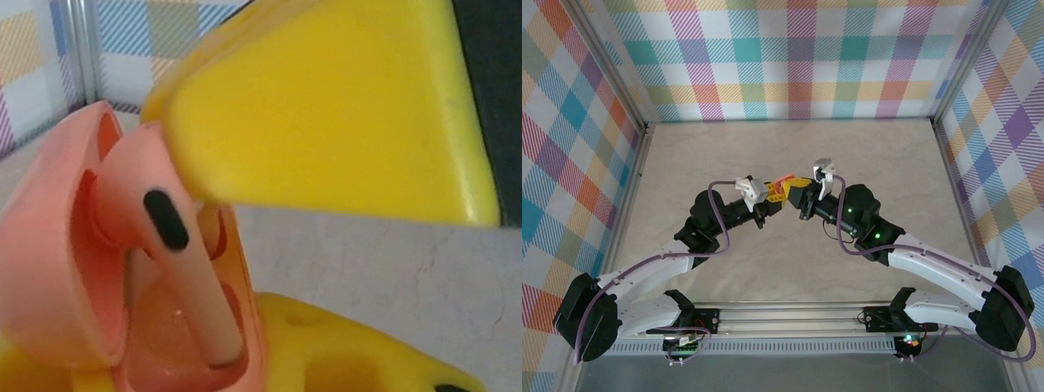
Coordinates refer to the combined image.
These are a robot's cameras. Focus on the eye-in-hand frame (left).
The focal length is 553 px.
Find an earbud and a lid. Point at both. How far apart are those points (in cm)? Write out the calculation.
Earbud: at (151, 202), depth ~ 6.8 cm
Lid: at (59, 273), depth ~ 5.8 cm
Gap in the image plane ~ 1.1 cm
Depth gap = 6.8 - 5.8 = 1.0 cm
Total distance = sqrt(gap in the image plane**2 + depth gap**2) = sqrt(1.1**2 + 1.0**2) = 1.5 cm
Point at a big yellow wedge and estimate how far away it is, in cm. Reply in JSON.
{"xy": [333, 118], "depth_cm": 6.4}
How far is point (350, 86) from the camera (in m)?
0.063
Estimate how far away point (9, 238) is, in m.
0.061
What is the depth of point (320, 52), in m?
0.064
